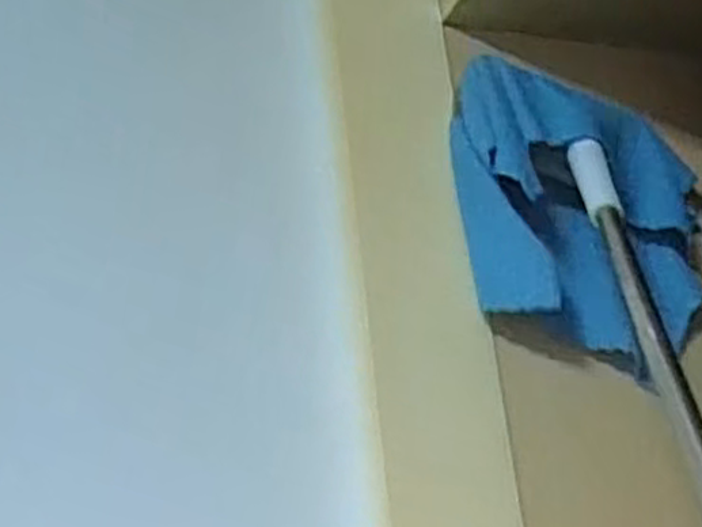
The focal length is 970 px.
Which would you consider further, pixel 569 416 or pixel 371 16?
pixel 371 16

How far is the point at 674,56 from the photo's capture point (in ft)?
3.110

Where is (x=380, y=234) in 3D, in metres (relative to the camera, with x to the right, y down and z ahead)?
(0.022, -0.021, 0.707)

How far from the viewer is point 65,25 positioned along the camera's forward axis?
31.22 inches

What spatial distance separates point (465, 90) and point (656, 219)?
182mm

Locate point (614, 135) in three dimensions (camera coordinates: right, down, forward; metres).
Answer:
(0.213, -0.104, 0.786)

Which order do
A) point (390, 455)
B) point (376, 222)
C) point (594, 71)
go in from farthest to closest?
1. point (594, 71)
2. point (376, 222)
3. point (390, 455)

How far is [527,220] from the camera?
70.5cm

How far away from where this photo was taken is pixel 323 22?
77.1cm

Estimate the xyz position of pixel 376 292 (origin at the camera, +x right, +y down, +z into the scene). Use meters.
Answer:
(0.018, 0.021, 0.683)

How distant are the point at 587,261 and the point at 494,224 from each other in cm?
8.3

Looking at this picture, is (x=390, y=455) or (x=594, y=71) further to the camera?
(x=594, y=71)

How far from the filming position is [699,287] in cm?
78.1

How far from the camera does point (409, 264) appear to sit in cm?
70.1

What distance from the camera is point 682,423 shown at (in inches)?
19.26

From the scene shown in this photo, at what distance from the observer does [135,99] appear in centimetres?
76.9

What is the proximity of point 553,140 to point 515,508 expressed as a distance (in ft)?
0.874

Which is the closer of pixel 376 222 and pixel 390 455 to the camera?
pixel 390 455

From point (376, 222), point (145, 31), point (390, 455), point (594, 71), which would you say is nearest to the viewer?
point (390, 455)

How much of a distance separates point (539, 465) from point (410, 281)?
15.6 centimetres

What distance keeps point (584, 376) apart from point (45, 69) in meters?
0.471

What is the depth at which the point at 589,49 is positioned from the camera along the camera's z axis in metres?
0.966

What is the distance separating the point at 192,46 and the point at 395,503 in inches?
16.49
